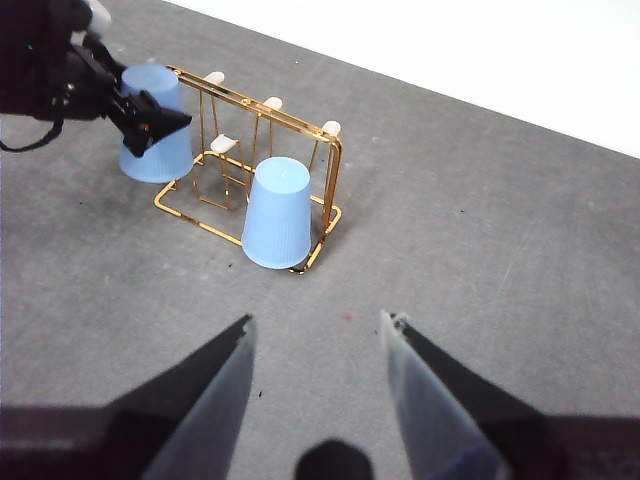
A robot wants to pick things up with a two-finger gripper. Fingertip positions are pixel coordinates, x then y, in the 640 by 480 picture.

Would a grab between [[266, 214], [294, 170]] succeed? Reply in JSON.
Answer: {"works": false, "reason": "blocked"}

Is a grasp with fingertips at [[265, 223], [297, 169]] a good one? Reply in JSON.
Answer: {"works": false, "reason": "blocked"}

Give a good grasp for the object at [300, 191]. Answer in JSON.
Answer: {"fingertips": [[240, 199], [319, 206]]}

